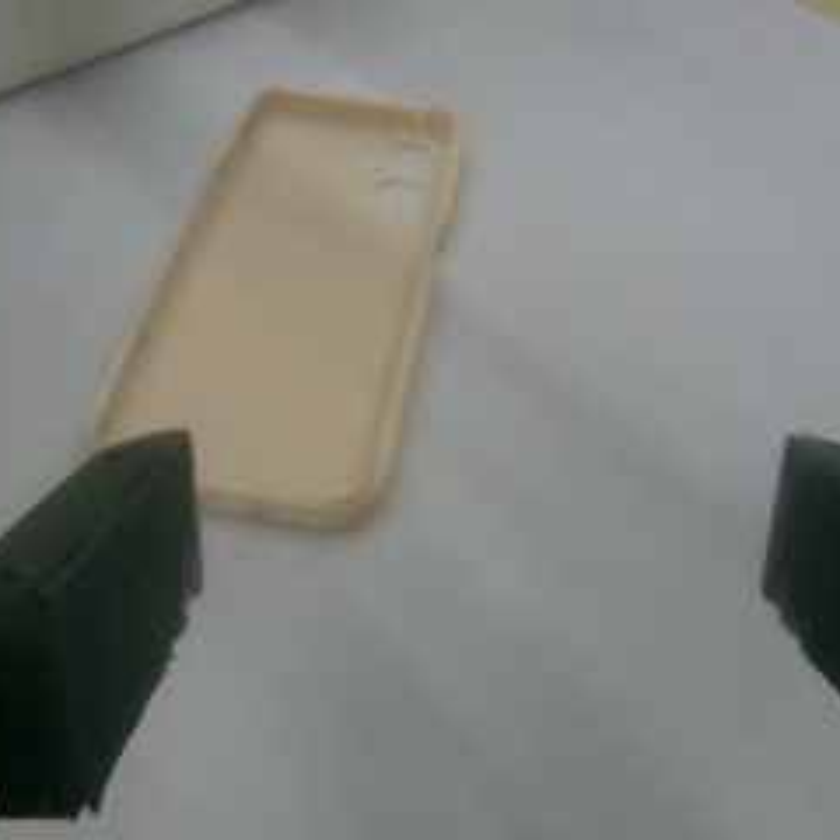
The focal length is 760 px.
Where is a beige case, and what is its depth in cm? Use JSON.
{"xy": [274, 341], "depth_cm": 22.8}
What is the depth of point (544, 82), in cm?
30.8
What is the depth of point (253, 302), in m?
0.237
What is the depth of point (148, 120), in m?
0.284
